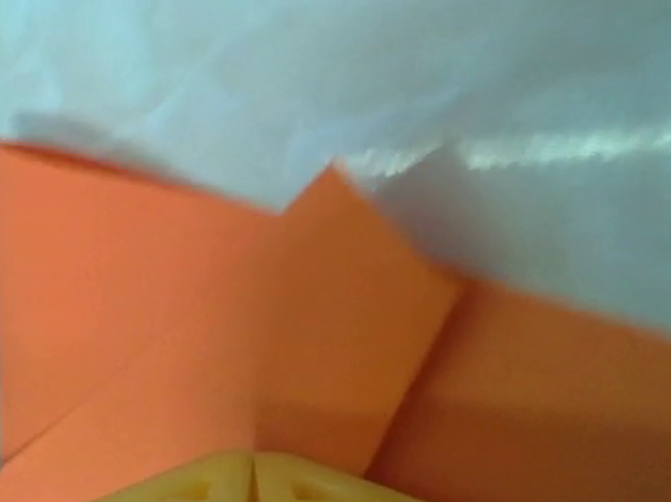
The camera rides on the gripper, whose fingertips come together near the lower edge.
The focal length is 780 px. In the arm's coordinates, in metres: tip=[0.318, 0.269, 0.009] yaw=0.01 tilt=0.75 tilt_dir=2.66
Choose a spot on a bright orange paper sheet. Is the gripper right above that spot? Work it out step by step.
Bright orange paper sheet: at (182, 323)
Where the gripper would land: (271, 478)
Error right in the image ≈ -0.012 m
Error up in the image ≈ 0.018 m
Image right, in the arm's axes = (cos(yaw), sin(yaw)) = (cos(0.01), sin(0.01)) = (1.000, 0.010)
Image up, in the arm's axes = (-sin(yaw), cos(yaw)) = (-0.010, 1.000)
Move = error right × image right + error up × image up = -0.012 × (1.000, 0.010) + 0.018 × (-0.010, 1.000) = (-0.012, 0.018) m
New position = tip + move = (0.318, 0.269) + (-0.012, 0.018) = (0.306, 0.287) m
Distance to move = √((-0.012)² + 0.018²) = 0.022 m
Lined up (within 0.02 m)? 0.022 ≥ 0.02, so no
